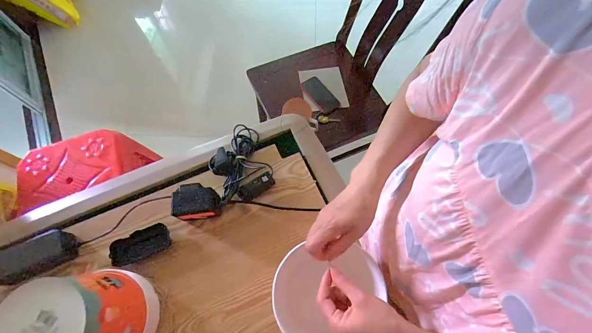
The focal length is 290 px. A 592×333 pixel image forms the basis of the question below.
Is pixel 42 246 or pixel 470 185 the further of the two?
pixel 42 246

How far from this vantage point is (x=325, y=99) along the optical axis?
1085mm

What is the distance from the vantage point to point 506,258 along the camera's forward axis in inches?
9.74

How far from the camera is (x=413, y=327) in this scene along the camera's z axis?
0.33 m

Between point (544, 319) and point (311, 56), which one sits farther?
point (311, 56)

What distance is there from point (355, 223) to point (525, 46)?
0.25 meters

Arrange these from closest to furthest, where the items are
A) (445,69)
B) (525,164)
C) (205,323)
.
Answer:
(525,164) → (445,69) → (205,323)

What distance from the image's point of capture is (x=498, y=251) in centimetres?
25.2

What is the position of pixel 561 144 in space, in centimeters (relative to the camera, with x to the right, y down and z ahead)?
(17.9, -1.5, 19.9)

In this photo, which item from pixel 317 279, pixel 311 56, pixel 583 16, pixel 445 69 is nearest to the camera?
pixel 583 16

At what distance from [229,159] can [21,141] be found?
163.5cm

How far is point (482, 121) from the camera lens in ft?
0.81

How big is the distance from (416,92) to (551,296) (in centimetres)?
22.6

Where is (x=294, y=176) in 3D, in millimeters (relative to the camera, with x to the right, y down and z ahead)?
(-3, 21, 628)

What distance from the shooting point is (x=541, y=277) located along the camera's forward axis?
8.94 inches

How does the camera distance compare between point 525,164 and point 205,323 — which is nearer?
point 525,164

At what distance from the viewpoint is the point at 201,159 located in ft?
2.16

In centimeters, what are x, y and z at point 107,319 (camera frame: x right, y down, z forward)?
(-26.9, 21.8, 42.1)

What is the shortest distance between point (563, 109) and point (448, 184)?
0.11m

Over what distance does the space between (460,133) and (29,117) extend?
81.47 inches

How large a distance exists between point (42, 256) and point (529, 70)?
75.8cm

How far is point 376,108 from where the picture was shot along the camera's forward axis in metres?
1.05

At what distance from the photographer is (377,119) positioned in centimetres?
107.2
